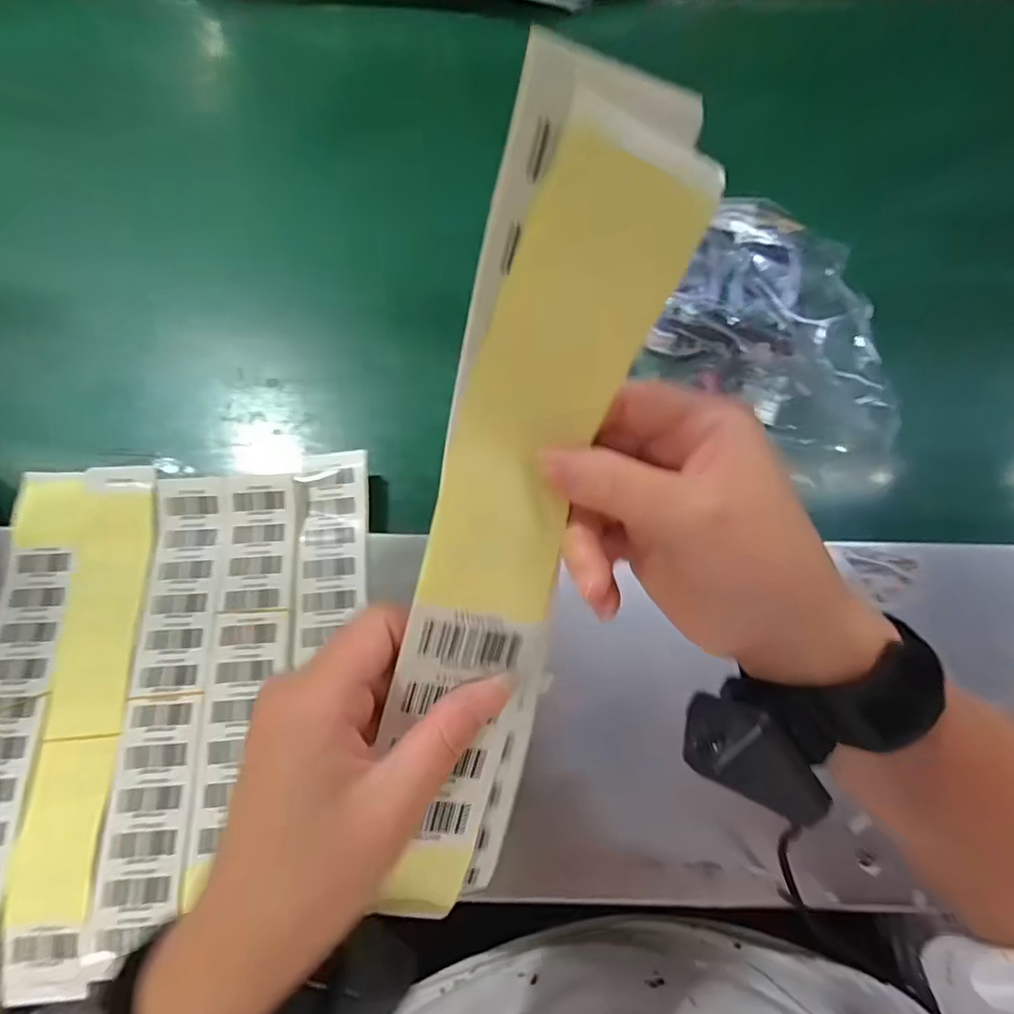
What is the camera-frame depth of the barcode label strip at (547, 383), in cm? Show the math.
Edges: (637, 69), (440, 915)
Actual span across the line of sight ≈ 31.7 cm
Span in the image = √((637 − 440)² + (915 − 69)²) = 869 px
Focal length ≈ 550 px
Distance = focal length × actual span ÷ span in the image = 550 × 31.7 ÷ 869 = 20.1 cm
